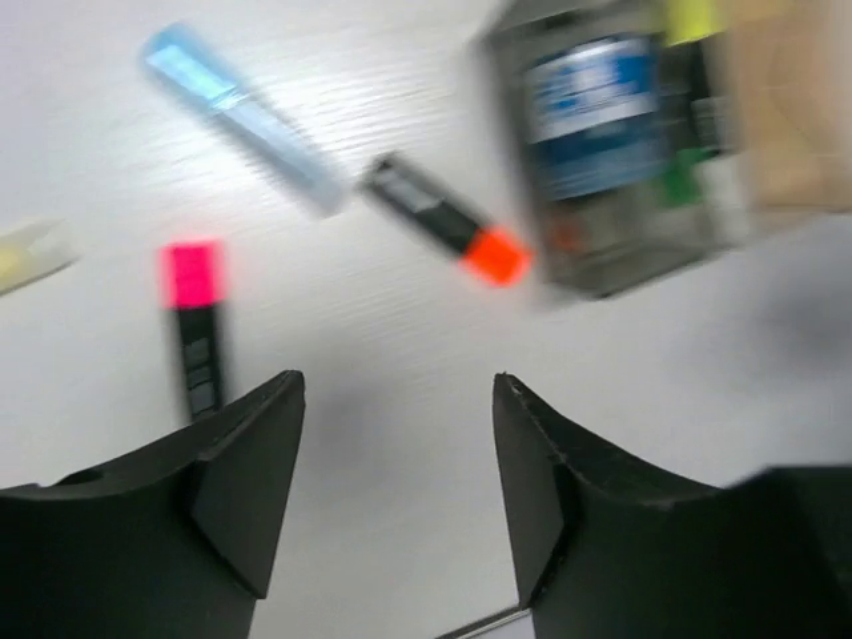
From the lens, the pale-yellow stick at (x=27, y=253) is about 25.5 cm away.
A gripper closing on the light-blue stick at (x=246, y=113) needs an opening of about 2.7 cm.
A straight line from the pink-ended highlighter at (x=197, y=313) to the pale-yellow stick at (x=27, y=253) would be 8.5 cm long.
